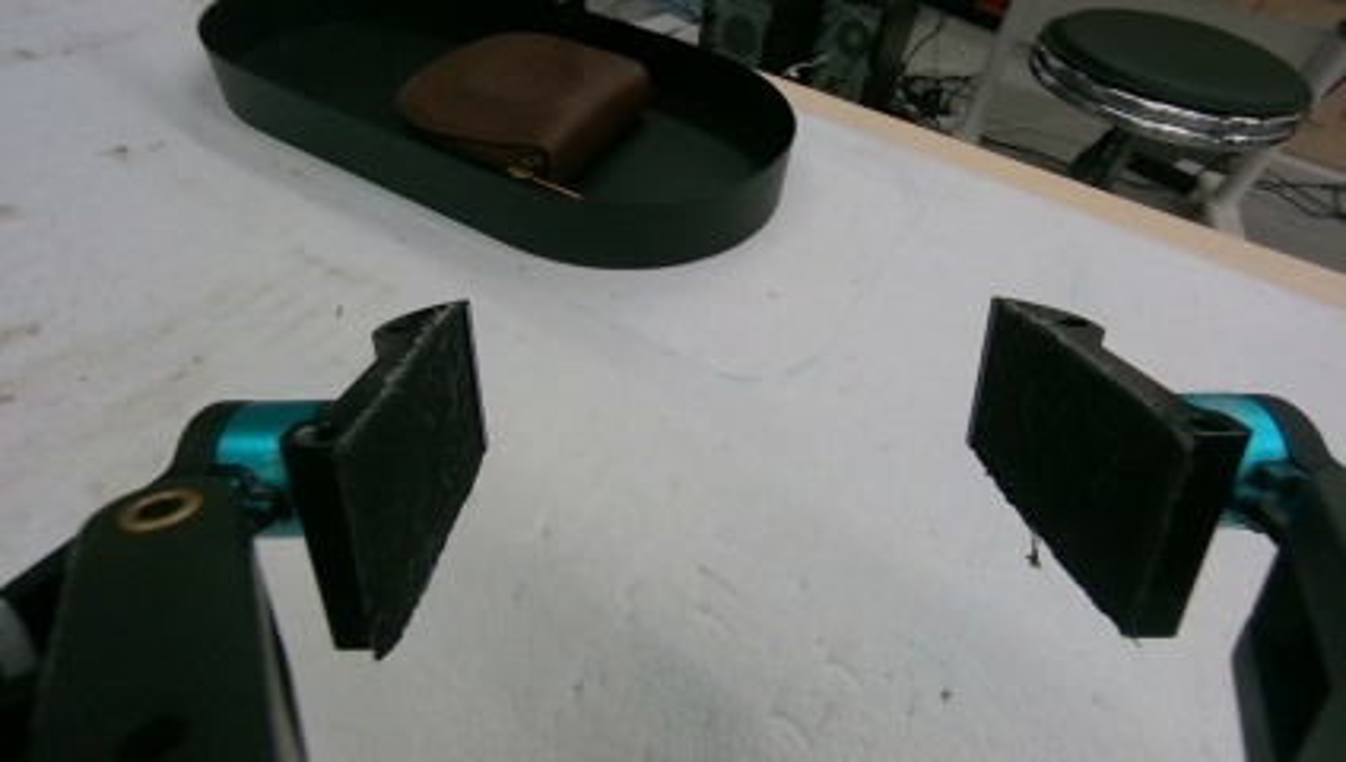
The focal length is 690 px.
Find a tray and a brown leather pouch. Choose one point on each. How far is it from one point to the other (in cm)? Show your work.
Tray: at (315, 58), depth: about 36.7 cm
Brown leather pouch: at (531, 96), depth: about 29.1 cm
Offset across the image: about 14.2 cm
Depth offset = 36.7 - 29.1 = 7.6 cm
Total distance = sqrt(offset across the image^2 + depth offset^2) = sqrt(14.2^2 + 7.6^2) = 16.1 cm
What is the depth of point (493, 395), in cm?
21.7
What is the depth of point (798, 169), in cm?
33.3
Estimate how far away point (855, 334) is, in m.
0.252
